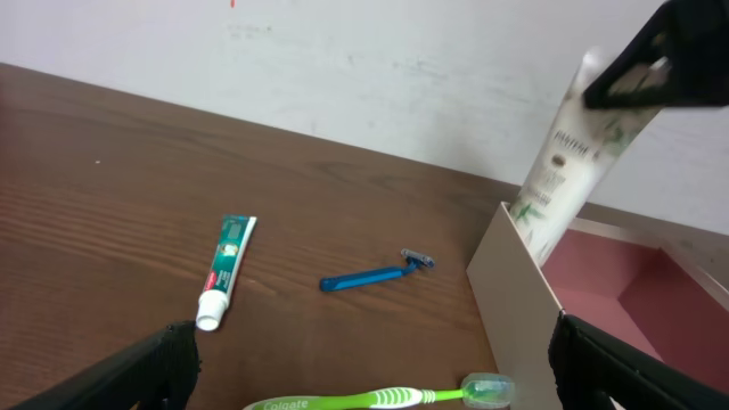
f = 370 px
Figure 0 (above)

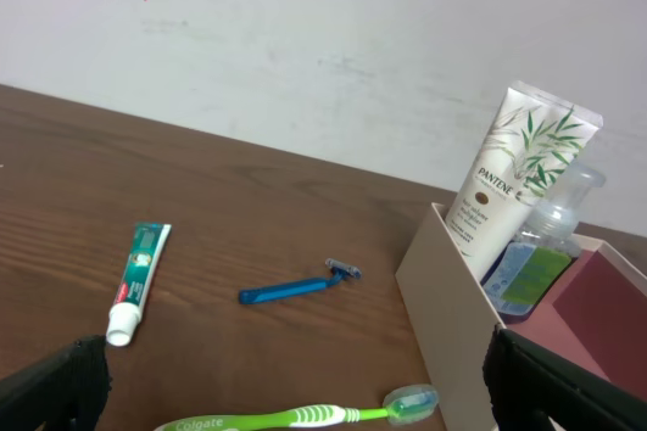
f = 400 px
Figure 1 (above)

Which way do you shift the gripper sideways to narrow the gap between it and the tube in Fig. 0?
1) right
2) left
2
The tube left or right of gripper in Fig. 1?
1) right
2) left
1
